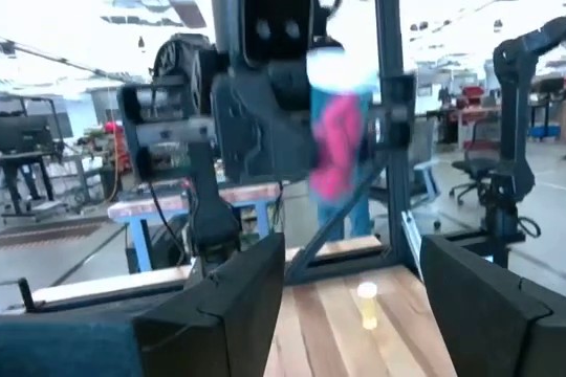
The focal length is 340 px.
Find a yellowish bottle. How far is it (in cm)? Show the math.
Pixel: (366, 291)
Edges: (367, 282), (367, 329)
Apparent size = 329 − 282 = 47 px
True size ≈ 7.1 cm
Distance = focal length × true size / apparent size = 340 × 7.1 / 47 = 51.4 cm
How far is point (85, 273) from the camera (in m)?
2.777
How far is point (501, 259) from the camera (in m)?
0.719
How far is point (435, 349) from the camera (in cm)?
44.6
